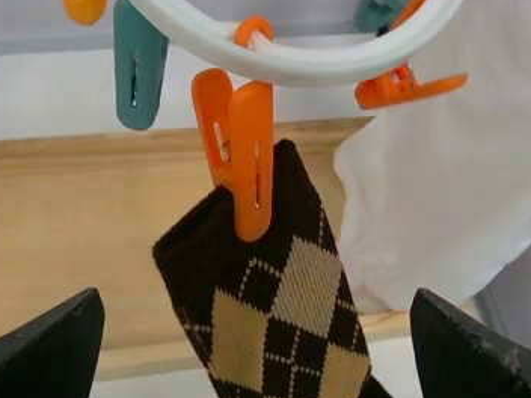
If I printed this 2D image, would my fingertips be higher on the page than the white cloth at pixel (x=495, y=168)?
No
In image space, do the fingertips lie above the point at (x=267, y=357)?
Yes
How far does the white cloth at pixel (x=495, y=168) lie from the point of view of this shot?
37.8cm
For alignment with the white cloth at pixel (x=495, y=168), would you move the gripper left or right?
Right
